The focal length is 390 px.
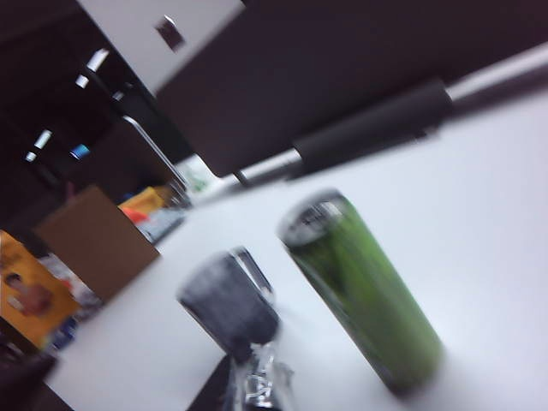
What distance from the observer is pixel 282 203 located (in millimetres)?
767

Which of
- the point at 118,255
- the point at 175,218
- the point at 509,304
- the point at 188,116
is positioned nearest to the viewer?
the point at 509,304

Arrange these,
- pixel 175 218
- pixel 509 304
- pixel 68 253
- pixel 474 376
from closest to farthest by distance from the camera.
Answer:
pixel 474 376 → pixel 509 304 → pixel 68 253 → pixel 175 218

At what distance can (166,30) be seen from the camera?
3.263 m

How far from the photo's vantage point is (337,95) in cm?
78.1

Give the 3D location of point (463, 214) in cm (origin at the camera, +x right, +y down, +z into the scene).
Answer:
(19.1, 1.0, 40.5)

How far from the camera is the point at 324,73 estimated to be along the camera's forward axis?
76.2cm

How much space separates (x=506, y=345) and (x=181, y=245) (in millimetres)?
789

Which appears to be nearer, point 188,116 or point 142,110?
point 188,116

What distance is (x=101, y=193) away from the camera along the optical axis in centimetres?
93.4

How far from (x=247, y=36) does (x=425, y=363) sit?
716 millimetres

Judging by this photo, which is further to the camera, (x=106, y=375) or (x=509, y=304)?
(x=106, y=375)

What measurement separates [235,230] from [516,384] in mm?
609

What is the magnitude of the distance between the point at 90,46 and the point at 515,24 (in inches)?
193.11

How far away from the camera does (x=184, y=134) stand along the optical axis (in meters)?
1.147

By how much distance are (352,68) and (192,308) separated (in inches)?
20.94

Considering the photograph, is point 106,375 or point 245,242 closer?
point 106,375

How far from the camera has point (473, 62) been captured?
613 millimetres

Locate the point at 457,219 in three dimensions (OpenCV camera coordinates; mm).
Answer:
(185, 16, 404)

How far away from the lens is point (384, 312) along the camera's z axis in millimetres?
268

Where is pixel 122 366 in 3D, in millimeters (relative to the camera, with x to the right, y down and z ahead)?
(-241, 248, 600)

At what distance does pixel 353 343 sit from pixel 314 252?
0.473 ft

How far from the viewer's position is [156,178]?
4.573ft
